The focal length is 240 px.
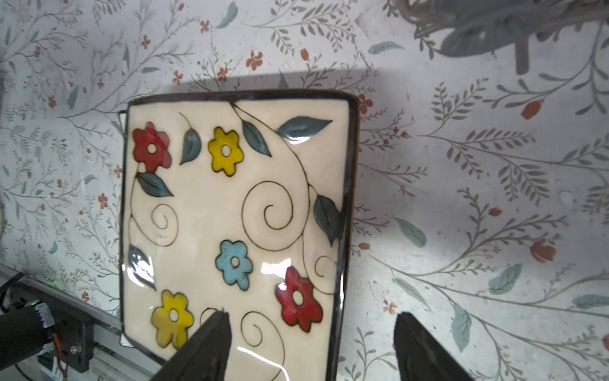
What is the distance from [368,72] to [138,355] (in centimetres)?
37.8

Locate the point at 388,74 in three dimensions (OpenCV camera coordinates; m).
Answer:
(0.061, -0.078, 0.169)

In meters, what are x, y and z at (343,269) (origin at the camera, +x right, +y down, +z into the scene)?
(0.023, 0.043, 0.136)

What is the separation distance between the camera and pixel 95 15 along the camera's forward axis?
296 mm

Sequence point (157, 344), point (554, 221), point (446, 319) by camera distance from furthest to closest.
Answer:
point (157, 344) > point (446, 319) > point (554, 221)

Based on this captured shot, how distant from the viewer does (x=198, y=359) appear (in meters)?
0.070

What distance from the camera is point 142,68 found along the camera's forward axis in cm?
26.8

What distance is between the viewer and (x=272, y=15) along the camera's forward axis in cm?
20.3

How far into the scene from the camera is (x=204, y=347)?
0.074 m

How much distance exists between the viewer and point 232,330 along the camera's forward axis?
186mm

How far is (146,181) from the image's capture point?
21.8 centimetres

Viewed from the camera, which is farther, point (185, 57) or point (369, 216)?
point (185, 57)

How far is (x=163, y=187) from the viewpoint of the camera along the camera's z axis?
8.37 inches

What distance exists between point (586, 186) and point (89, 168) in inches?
18.71

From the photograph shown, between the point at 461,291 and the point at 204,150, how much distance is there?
0.211 m

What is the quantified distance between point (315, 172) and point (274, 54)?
118 millimetres

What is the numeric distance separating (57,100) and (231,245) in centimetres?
35.4

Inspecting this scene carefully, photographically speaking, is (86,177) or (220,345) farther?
(86,177)

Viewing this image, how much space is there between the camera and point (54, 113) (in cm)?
33.9

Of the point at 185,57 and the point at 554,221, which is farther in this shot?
the point at 185,57

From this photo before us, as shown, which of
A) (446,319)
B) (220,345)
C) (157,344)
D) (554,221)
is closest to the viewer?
(220,345)

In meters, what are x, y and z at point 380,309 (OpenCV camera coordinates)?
(0.058, 0.085, 0.177)

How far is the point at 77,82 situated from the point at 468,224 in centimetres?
46.0
